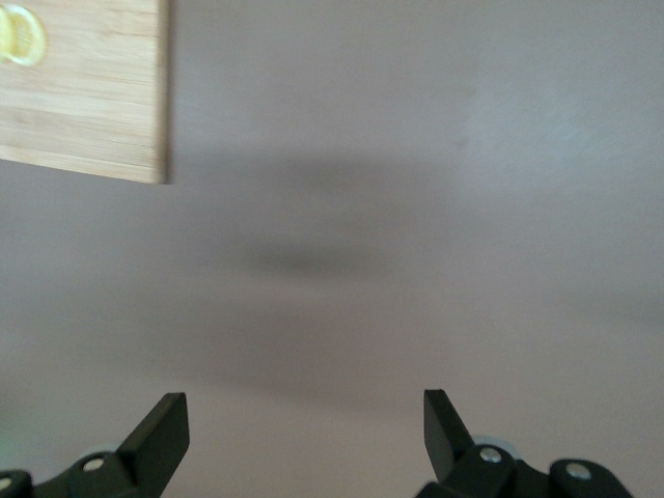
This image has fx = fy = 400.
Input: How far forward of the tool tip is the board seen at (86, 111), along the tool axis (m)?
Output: 0.305m
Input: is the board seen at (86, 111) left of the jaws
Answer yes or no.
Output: yes
